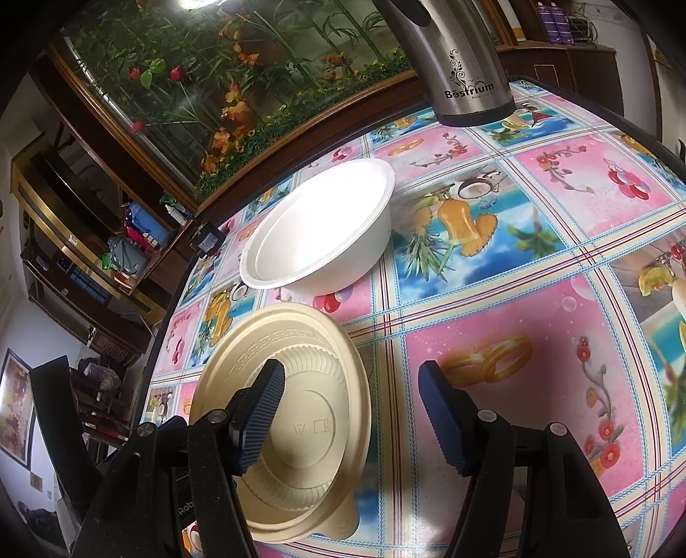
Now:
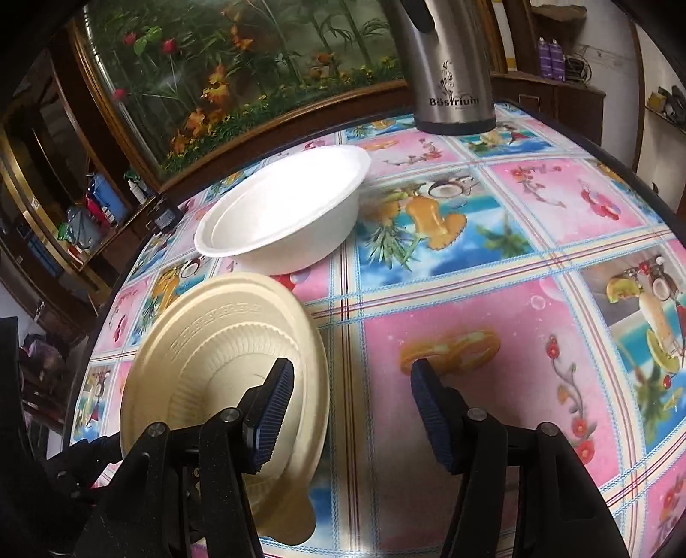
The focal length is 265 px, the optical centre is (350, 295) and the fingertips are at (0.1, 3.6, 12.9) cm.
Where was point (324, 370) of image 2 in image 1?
[364, 384]
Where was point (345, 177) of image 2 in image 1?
[373, 196]
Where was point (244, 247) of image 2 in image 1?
[288, 278]
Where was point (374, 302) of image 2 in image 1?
[414, 315]
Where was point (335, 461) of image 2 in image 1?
[383, 469]
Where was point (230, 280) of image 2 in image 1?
[276, 310]
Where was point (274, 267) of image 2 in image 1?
[319, 289]
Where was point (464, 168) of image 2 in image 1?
[489, 161]
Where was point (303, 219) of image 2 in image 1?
[340, 245]
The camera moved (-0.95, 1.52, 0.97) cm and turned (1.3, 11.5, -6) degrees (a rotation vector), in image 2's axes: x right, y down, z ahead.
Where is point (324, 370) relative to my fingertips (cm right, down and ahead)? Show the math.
Match in image 1: (364, 384)
Lens distortion: too large to triangulate
Depth ~ 9.7 cm
Right of the camera ~ -1.0 cm
Down from the camera ~ 2.9 cm
Offset = (right, down, depth) - fingertips = (-1.0, 2.9, 9.7) - (0.1, 3.6, 12.9) = (-1.1, -0.7, -3.2) cm
Between the fingers? maybe
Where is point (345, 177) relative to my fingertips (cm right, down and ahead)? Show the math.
Match in image 1: (373, 196)
Lens distortion: too large to triangulate
Depth ~ 20.7 cm
Right of the camera ~ -0.4 cm
Down from the camera ~ -9.9 cm
Offset = (right, down, depth) - fingertips = (-0.4, -9.9, 20.7) - (0.1, 3.6, 12.9) = (-0.5, -13.5, 7.8) cm
Between the fingers? no
